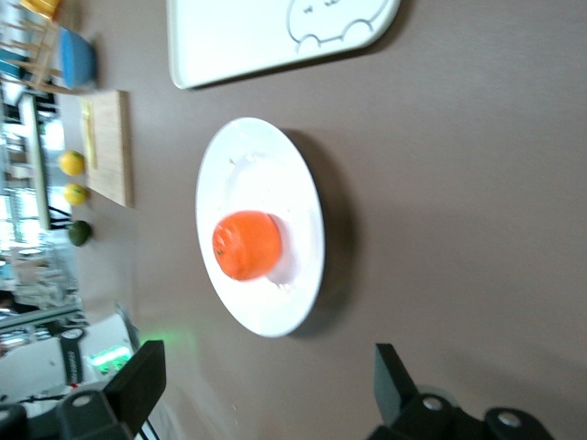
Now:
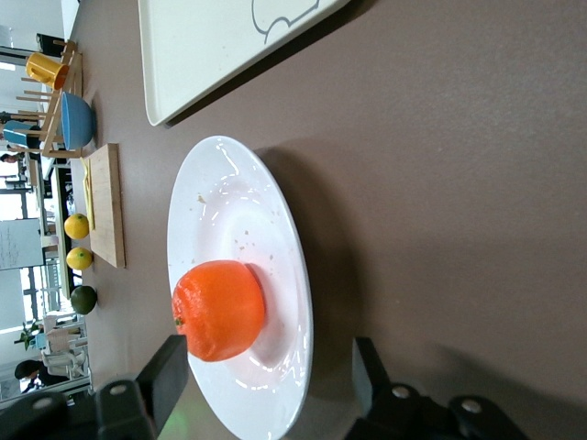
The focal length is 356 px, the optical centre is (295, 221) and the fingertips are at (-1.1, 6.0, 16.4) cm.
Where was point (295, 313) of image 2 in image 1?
[307, 252]
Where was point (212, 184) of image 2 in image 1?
[243, 152]
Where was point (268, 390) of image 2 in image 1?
[281, 301]
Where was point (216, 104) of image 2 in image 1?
[246, 85]
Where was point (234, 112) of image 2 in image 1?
[262, 95]
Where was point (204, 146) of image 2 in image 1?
[241, 123]
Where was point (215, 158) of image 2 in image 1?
[249, 133]
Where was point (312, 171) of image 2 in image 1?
[326, 153]
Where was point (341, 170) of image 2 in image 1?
[348, 156]
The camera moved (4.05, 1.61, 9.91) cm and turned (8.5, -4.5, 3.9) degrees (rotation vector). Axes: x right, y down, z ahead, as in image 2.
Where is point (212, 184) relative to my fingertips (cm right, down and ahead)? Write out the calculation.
Match in image 1: (243, 152)
Lens distortion: small
Without the rotation = (243, 152) rotated by (-8.5, 4.5, -3.9) degrees = (269, 209)
Shift in x = 269 − 212 = 57 px
Pixels from centre = 269 − 295 = -26 px
Depth = (focal length × move right − pixels from centre × move ahead) ÷ shift = (356 × 4.05 − (-26) × 9.91) ÷ 57 = (1441.8 − (-257.66)) ÷ 57 = 1699.46 ÷ 57 = 29.8 cm
Right of the camera = (x − centre x) × depth ÷ focal length = (212 − 295) × 29.8 ÷ 356 = -6.9 cm
Down from the camera = (y − centre y) × depth ÷ focal length = (184 − 221) × 29.8 ÷ 356 = -3.1 cm
Offset = (right, down, depth) − fingertips = (-6.9, -3.1, 29.8) − (-1.1, 6.0, 16.4) = (-5.8, -9.1, 13.4) cm
Between the fingers? no
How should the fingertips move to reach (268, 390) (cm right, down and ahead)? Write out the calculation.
Match in image 1: (281, 301)
Lens distortion: small
Without the rotation = (281, 301) rotated by (-8.5, 4.5, -3.9) degrees = (317, 359)
Shift in x = 317 − 268 = 49 px
Pixels from centre = 317 − 295 = 22 px
Depth = (focal length × move right − pixels from centre × move ahead) ÷ shift = (356 × 4.05 − 22 × 9.91) ÷ 49 = (1441.8 − 218.02) ÷ 49 = 1223.78 ÷ 49 = 25.0 cm
Right of the camera = (x − centre x) × depth ÷ focal length = (268 − 295) × 25.0 ÷ 356 = -1.9 cm
Down from the camera = (y − centre y) × depth ÷ focal length = (390 − 221) × 25.0 ÷ 356 = 11.9 cm
Offset = (right, down, depth) − fingertips = (-1.9, 11.9, 25.0) − (-1.1, 6.0, 16.4) = (-0.8, 5.9, 8.6) cm
Between the fingers? no
